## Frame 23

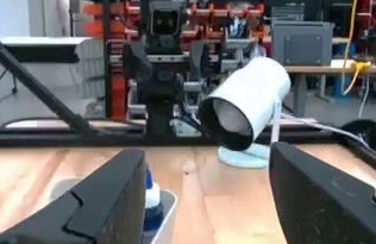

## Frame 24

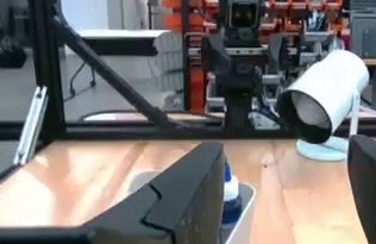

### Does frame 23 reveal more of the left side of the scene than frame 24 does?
no

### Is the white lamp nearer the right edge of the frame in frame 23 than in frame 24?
no

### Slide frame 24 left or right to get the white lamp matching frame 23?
left

